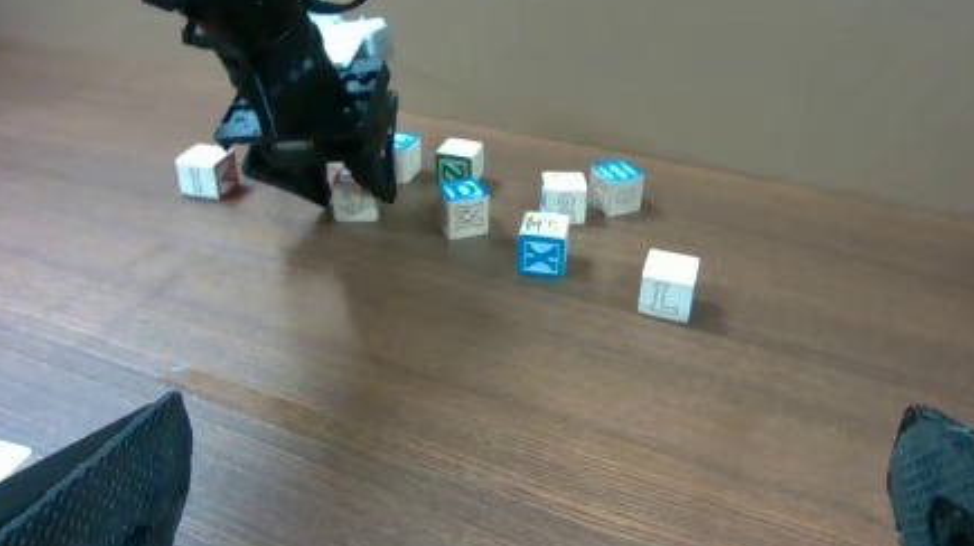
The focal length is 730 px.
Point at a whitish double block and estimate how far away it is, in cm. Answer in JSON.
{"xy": [466, 195], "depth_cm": 49.3}
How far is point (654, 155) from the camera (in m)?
0.65
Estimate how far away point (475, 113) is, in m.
0.69
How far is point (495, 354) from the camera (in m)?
0.39
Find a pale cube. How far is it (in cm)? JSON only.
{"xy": [565, 184], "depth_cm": 52.4}
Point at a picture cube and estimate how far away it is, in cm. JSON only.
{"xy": [670, 269], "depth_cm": 42.9}
